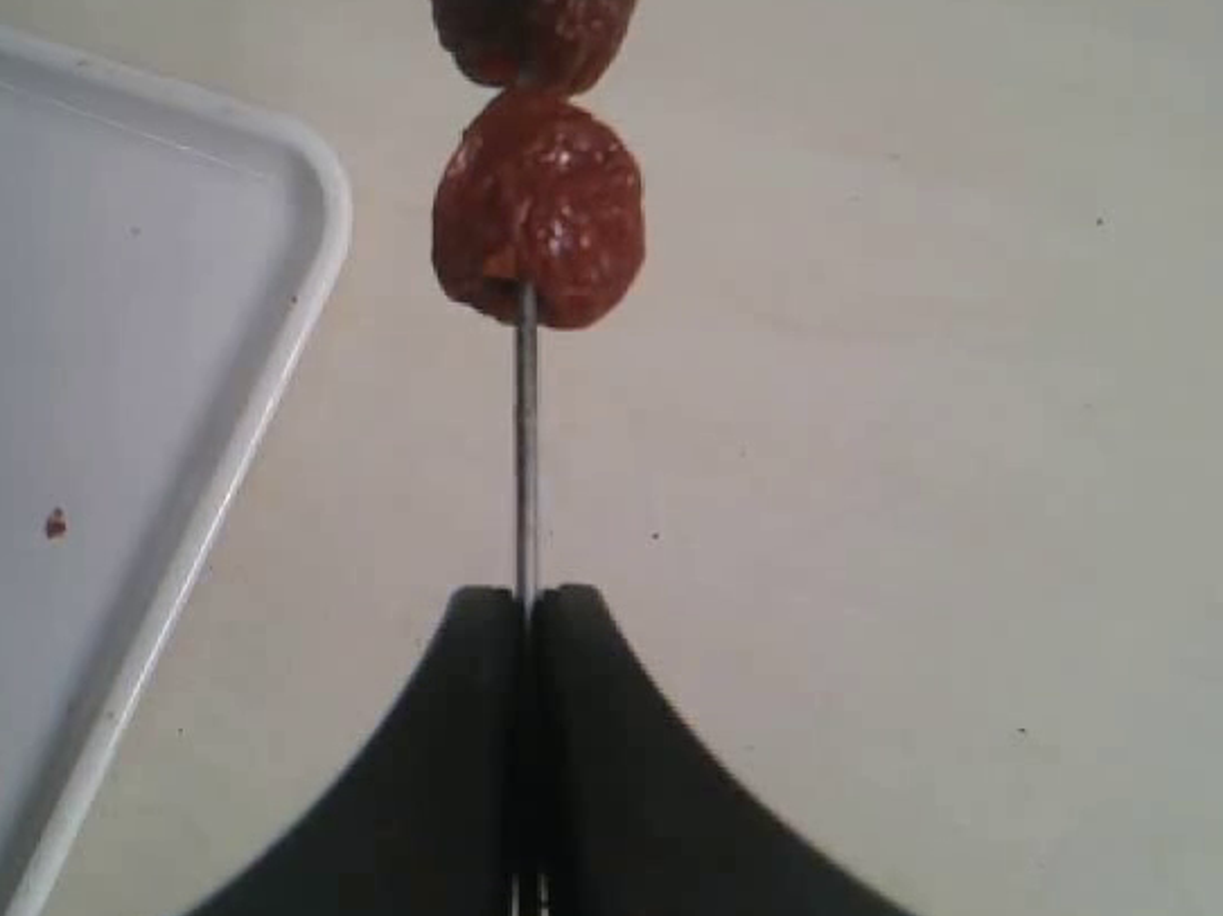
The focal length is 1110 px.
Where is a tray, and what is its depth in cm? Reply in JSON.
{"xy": [136, 316], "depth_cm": 28.3}
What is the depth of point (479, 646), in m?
0.100
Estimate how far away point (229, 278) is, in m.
0.279
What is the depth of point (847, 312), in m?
0.240
